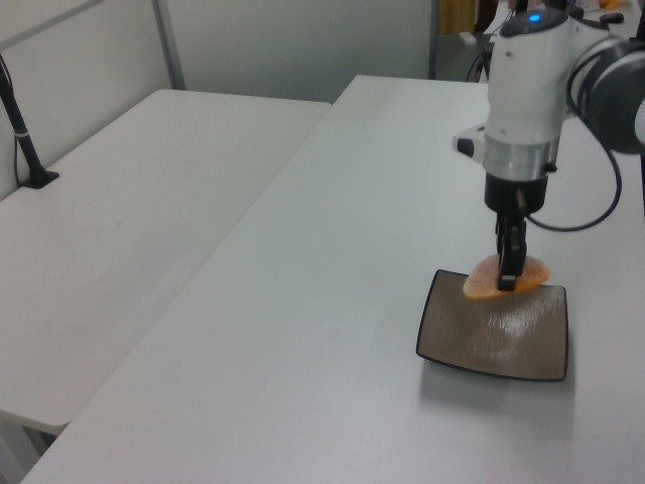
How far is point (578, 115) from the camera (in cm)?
69.7
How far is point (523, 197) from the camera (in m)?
0.755
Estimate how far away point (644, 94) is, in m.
0.604
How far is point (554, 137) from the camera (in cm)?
71.7
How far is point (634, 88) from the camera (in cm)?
60.9
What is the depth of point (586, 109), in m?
0.668
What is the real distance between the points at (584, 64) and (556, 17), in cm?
6.1
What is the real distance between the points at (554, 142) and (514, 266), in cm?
17.3
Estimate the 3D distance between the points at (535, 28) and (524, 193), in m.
0.196
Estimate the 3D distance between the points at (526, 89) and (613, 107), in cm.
9.1
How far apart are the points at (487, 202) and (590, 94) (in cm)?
18.7
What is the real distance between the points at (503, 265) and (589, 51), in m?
0.273
